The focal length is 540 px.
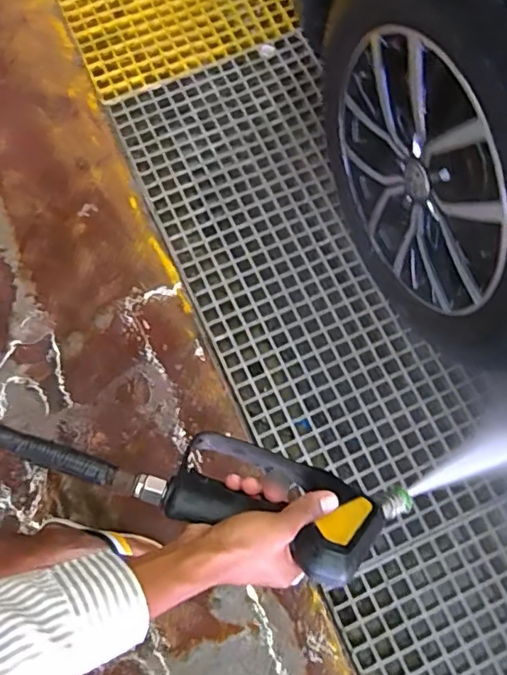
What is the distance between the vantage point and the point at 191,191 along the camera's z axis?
1.25 m

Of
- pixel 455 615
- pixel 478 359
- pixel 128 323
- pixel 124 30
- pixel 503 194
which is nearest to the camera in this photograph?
pixel 503 194

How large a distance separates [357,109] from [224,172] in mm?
398

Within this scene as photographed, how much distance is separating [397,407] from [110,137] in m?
0.91

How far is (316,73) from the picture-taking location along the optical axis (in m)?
1.33

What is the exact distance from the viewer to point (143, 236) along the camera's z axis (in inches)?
47.66

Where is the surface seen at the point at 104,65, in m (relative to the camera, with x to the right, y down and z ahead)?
(-0.370, -0.678, 1.348)

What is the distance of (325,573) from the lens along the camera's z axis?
0.43m

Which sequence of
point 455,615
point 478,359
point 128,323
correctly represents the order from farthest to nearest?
point 128,323 > point 455,615 > point 478,359

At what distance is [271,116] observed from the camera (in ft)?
4.30

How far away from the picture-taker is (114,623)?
0.36 m

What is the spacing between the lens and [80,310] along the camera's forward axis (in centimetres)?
115.0

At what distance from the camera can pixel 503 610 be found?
98.8 centimetres

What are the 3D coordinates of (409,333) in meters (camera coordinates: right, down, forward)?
(0.330, -0.008, 1.144)

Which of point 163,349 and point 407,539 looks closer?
point 407,539

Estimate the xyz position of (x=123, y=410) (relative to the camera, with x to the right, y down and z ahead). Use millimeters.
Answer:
(-259, 146, 1076)

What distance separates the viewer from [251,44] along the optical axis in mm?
1376

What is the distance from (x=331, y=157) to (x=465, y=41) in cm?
62.9

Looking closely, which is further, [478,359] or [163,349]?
[163,349]

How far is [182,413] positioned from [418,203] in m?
0.59

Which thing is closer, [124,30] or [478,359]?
[478,359]

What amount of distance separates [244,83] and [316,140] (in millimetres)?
240

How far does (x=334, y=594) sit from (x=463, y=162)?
782 mm
